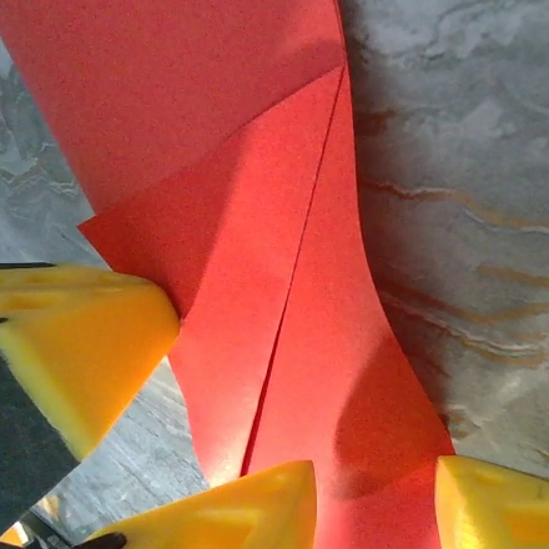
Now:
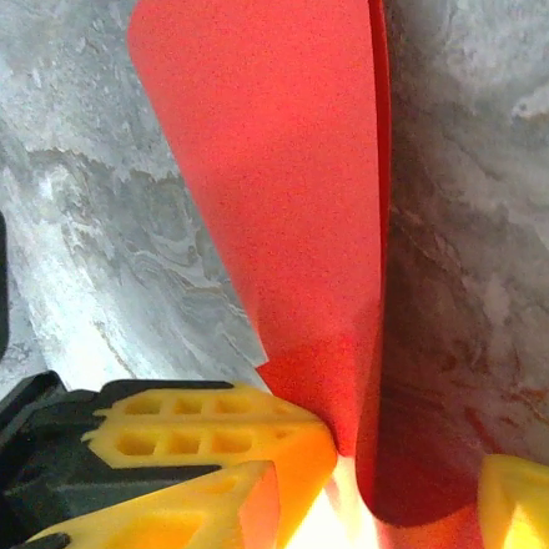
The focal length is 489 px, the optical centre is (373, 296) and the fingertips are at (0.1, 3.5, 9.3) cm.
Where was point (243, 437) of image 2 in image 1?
[49, 298]
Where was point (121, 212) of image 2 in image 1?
out of view
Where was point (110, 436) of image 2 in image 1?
out of view
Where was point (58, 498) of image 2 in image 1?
out of view
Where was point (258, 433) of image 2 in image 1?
[71, 295]
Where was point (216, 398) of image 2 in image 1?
[27, 274]
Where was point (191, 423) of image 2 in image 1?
out of view
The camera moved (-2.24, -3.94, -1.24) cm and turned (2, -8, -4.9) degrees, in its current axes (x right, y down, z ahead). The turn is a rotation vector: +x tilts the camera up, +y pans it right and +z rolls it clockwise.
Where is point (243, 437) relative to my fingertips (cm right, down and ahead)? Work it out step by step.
Same point in image 1: (49, 298)
Lens distortion: small
Corrected for the turn = (49, 298) rotated by (-2, 8, 4.9) degrees = (140, 291)
Parallax in y = 291 - 437 = -146 px
Pixels from centre = 291 - 296 = -5 px
Depth = (focal length * move down - pixels from centre * move ahead) / parallax = (489 * (-3.94) - (-5) * (-1.24)) / (-146) = (-1926.66 - 6.2) / (-146) = -1932.86 / (-146) = 13.2 cm
Right of the camera = (x - centre x) * depth / focal length = (243 - 373) * 13.2 / 489 = -3.5 cm
Down from the camera = (y - centre y) * depth / focal length = (437 - 296) * 13.2 / 489 = 3.8 cm
From the fingertips = (right, down, depth) - fingertips = (-3.5, 3.8, 13.2) - (0.1, 3.5, 9.3) = (-3.6, 0.3, 3.9) cm
If I closed now, would that point be between the fingertips? no
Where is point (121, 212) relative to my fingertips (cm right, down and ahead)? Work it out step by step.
Same point in image 1: out of view, so can't triangulate
Depth by eye ≈ 22.4 cm
Right of the camera = (x - centre x) * depth / focal length = (121 - 373) * 22.4 / 489 = -11.5 cm
Down from the camera = (y - centre y) * depth / focal length = (212 - 296) * 22.4 / 489 = -3.8 cm
From the fingertips = (right, down, depth) - fingertips = (-11.5, -3.8, 22.4) - (0.1, 3.5, 9.3) = (-11.6, -7.3, 13.1) cm
If I closed now, would that point be between the fingertips? no
